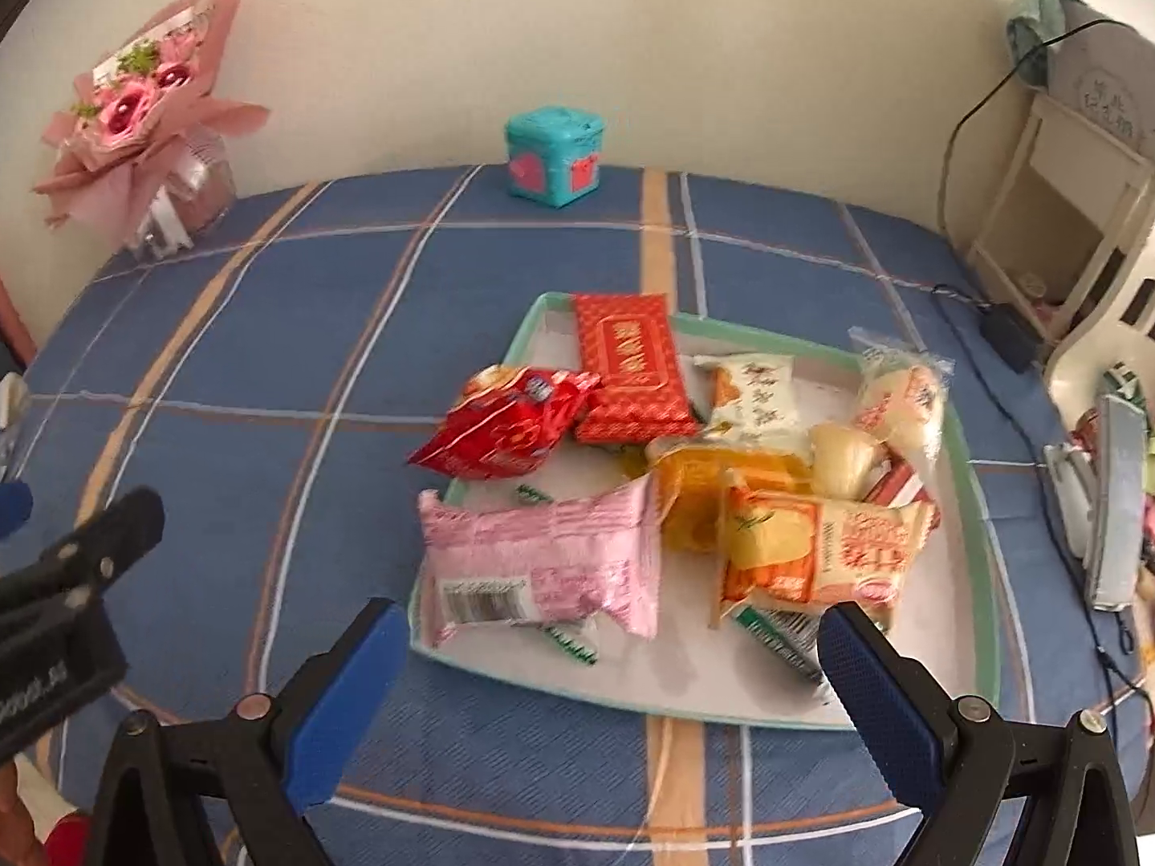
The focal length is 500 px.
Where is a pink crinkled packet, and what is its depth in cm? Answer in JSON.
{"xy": [562, 560], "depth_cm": 16.8}
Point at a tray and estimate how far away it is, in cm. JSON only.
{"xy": [691, 672], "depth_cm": 21.0}
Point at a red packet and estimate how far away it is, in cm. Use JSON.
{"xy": [624, 335], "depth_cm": 27.6}
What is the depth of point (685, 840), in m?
0.162
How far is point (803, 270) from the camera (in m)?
0.396
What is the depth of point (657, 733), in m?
0.193
